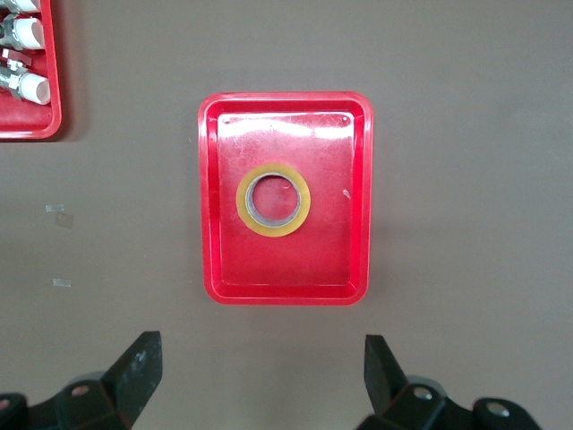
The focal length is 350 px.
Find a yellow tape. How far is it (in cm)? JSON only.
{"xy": [267, 227], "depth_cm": 52.6}
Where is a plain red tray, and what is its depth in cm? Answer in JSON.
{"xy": [317, 133], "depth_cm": 55.4}
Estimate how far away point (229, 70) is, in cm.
54.5
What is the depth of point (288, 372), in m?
0.61
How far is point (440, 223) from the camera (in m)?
0.57
